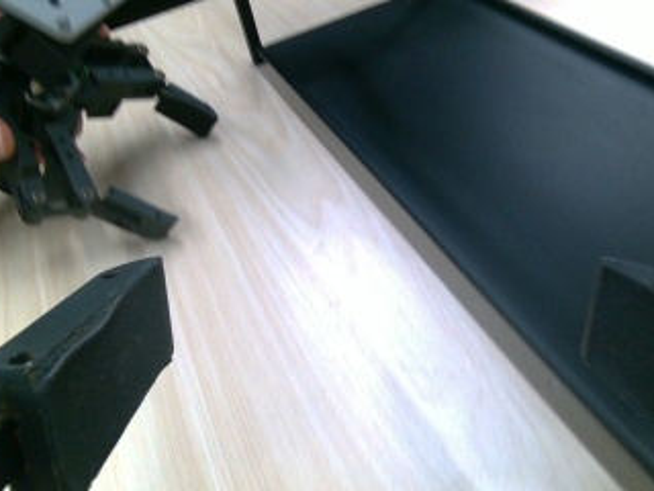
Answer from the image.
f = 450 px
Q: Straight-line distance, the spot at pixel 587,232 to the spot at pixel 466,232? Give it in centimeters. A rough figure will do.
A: 6
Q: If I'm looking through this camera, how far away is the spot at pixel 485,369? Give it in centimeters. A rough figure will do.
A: 18
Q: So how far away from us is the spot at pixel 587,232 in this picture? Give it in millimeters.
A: 206
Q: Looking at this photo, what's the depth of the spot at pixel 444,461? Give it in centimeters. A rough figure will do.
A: 16
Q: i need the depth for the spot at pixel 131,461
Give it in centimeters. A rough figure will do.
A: 18
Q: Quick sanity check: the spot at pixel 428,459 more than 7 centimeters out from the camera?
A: Yes.
